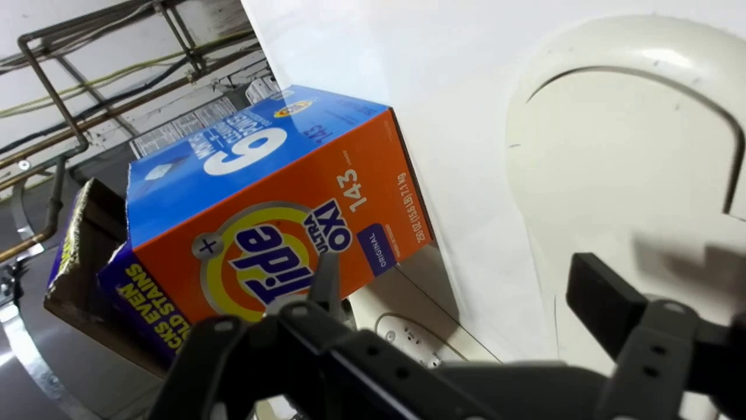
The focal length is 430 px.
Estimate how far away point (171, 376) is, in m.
0.088
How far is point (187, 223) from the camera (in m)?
0.341
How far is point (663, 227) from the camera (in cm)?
20.6
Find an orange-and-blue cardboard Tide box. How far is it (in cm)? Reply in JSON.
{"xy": [268, 200], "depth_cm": 36.7}
